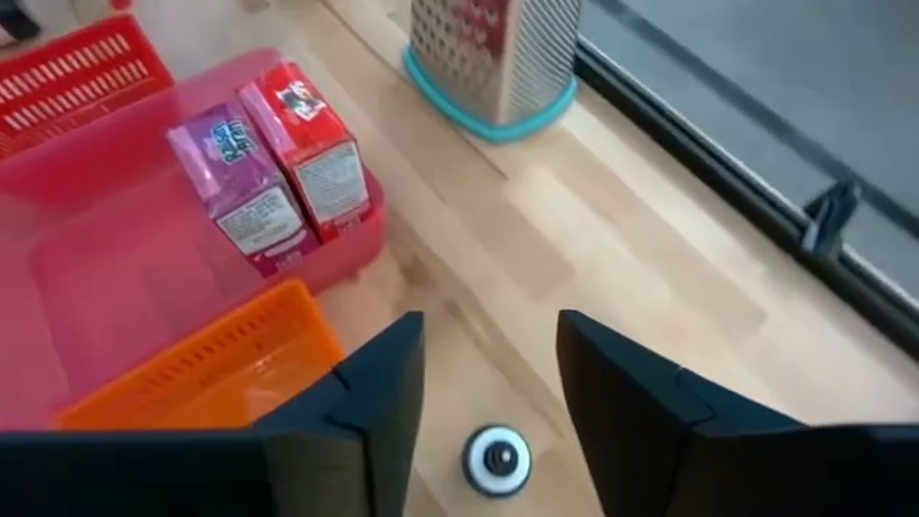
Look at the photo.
Q1. How much farther forward along the tool axis is the orange tray seen at 234,371 than the fingertips (cm)? Tell me briefly.
A1. Approx. 17.1 centimeters.

Q2. Along the gripper's pointing direction, how far is the fingertip plane from the red box seen at 302,127 (cm)? Tell me briefly.
A2. 16.7 centimeters forward.

Q3. Estimate the vertical offset, in the gripper's frame, from the end-effector axis to the red box seen at 302,127. Give it in cm. Tell me briefly.
A3. Estimate: 3.2 centimeters up.

Q4. What direction, left or right, puts the gripper in line with the orange tray seen at 234,371? Answer in a sentence.
A4. Pretty sure it's left.

Q5. Give the vertical distance between the gripper's pointing direction and the orange tray seen at 234,371 in the hand-mounted camera view. Give it in cm. Tell me briefly.
A5. 12.7 centimeters down.

